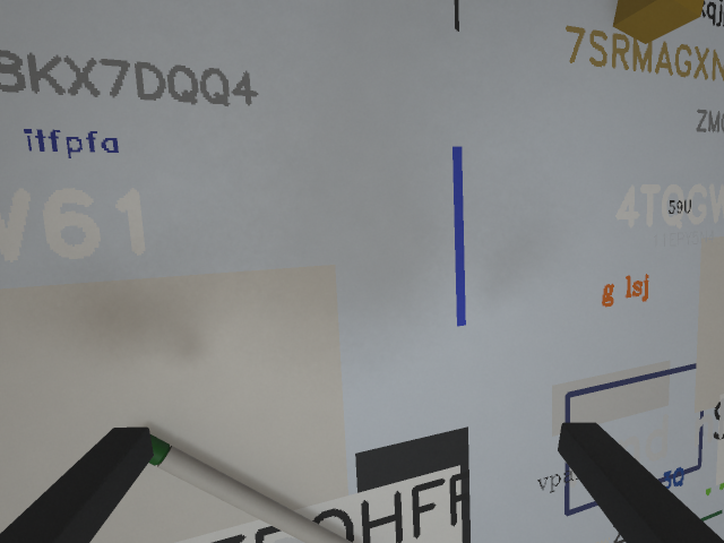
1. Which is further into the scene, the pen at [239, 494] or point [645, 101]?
Point [645, 101]
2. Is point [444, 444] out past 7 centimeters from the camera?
Yes
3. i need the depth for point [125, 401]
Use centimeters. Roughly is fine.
~12 centimeters
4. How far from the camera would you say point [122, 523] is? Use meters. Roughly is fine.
~0.13 meters
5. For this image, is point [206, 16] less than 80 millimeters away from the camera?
No
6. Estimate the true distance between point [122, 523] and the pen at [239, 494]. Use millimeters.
~41 millimeters
